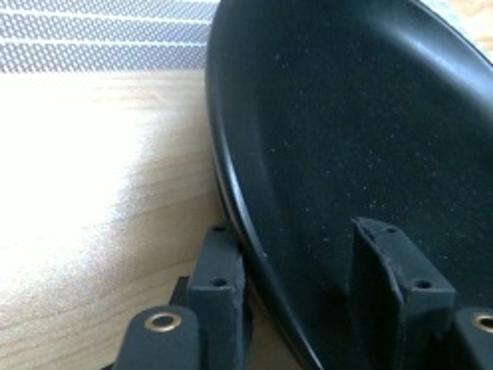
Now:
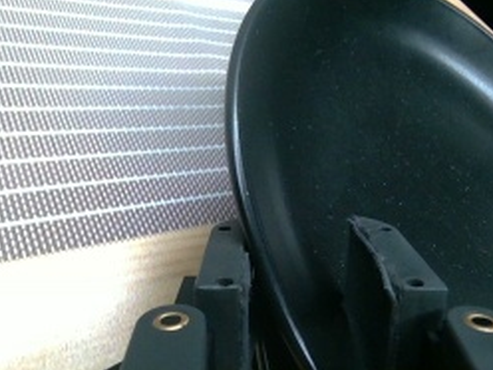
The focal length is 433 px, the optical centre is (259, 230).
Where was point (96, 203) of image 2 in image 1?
[72, 34]
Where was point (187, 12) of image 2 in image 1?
out of view
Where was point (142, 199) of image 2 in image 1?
[117, 38]
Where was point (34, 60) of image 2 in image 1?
out of view
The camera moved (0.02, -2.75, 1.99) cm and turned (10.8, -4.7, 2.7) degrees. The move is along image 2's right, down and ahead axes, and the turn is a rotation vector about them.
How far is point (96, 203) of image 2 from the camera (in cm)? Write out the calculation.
Same point in image 1: (72, 34)
Lens distortion: small
Corrected for the turn = (72, 34) rotated by (-10.8, 4.7, -2.7) degrees = (116, 137)
Parallax in y = 137 - 203 = -66 px
Pixels from centre = 137 - 230 = -93 px
Depth = (focal length * move down - pixels from centre * move ahead) / parallax = (433 * (-2.75) - (-93) * 1.99) / (-66) = (-1190.75 - (-185.07)) / (-66) = -1005.68 / (-66) = 15.2 cm
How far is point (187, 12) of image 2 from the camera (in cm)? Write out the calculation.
Same point in image 1: out of view, so can't triangulate
Depth by eye: about 24.8 cm
